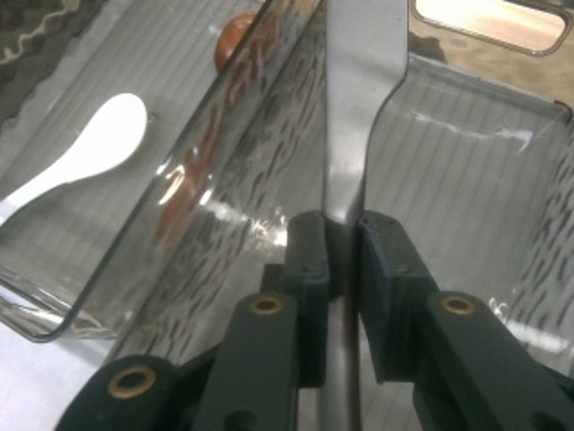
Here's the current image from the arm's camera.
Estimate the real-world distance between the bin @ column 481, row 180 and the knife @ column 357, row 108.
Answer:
17.4 centimeters.
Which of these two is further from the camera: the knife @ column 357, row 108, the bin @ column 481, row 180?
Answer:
The bin.
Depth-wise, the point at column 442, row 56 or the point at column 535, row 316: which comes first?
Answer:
The point at column 535, row 316.
